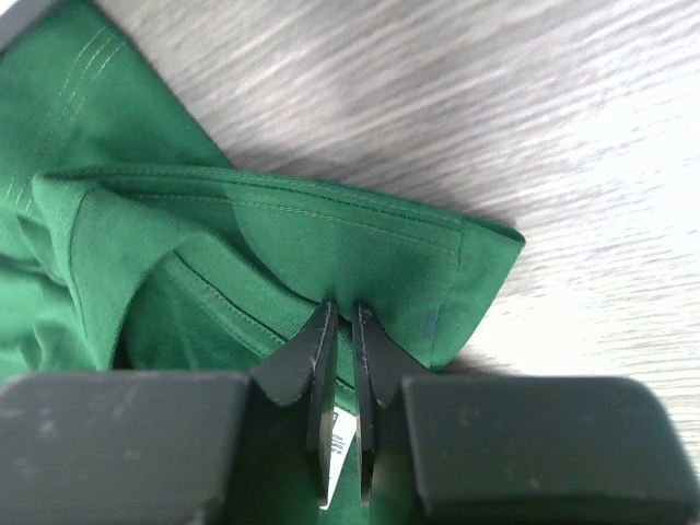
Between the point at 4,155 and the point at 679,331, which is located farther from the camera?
the point at 4,155

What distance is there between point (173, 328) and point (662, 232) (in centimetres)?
16.3

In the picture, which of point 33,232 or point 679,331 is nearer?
point 679,331

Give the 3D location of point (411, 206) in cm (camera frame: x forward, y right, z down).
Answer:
(12.4, 1.7, -1.6)

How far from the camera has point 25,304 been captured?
0.192 metres

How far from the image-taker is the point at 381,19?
10.5 cm

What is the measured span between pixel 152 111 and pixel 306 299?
78 mm

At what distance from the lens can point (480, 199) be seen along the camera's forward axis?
0.397 ft

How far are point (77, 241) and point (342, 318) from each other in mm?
93

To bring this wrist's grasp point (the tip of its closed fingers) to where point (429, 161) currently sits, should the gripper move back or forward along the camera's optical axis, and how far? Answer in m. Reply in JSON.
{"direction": "back", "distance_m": 0.030}

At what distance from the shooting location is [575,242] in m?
0.119

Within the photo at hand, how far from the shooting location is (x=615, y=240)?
11.6 cm

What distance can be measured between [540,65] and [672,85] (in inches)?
1.12

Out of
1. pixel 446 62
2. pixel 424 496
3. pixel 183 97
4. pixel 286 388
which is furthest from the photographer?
pixel 183 97

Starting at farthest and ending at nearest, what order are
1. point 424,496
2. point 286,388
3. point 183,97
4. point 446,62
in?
1. point 183,97
2. point 446,62
3. point 286,388
4. point 424,496

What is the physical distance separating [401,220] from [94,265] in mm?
104

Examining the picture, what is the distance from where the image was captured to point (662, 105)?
0.320ft

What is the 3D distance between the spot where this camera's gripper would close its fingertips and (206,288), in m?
0.050

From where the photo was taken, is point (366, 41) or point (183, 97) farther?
point (183, 97)

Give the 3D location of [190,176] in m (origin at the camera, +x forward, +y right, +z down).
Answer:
(0.136, -0.051, -0.027)

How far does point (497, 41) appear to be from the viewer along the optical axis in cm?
10.1

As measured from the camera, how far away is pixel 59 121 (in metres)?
0.143

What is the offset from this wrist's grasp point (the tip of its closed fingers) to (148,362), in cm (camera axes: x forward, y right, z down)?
(2.3, -8.0, 2.3)

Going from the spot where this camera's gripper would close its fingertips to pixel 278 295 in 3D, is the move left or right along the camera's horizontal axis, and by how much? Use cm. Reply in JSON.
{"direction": "left", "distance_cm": 2.2}

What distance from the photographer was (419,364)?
9.1 centimetres

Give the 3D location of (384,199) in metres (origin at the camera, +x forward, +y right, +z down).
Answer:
(0.126, 0.010, -0.018)

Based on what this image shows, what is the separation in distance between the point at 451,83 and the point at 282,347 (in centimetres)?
7.8
